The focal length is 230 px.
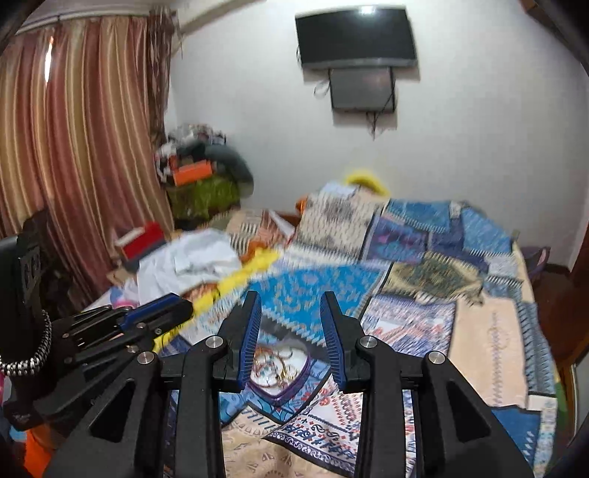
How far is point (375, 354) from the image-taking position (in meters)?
0.069

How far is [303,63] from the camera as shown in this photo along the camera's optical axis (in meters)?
1.150

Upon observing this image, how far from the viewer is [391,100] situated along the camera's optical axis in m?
1.070

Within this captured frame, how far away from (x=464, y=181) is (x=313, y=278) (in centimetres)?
133.9

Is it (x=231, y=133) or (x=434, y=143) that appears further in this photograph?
(x=231, y=133)

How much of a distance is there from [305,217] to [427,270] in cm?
41.4

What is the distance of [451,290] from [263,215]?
93.4 centimetres

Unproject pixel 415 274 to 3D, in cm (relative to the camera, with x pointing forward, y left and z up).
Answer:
(46.8, -27.7, -7.9)

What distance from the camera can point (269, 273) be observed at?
625 mm

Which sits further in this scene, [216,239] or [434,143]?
[434,143]

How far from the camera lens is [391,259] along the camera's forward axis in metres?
0.568

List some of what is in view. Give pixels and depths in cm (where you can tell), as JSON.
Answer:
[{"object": "patterned bedspread", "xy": [413, 308], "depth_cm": 35.7}, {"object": "red box", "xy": [142, 240], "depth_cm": 102.4}, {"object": "striped curtain", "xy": [79, 145]}, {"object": "purple heart-shaped jewelry box", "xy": [281, 372], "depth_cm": 27.3}, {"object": "TV", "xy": [356, 37]}]

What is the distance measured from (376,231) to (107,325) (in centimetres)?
69.0

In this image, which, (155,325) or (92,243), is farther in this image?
(92,243)

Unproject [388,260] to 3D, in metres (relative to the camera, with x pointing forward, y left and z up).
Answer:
(0.553, -0.239, -0.055)

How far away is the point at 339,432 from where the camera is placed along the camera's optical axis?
17.3cm

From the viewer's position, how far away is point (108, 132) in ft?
3.856

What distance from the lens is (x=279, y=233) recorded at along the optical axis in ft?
3.613
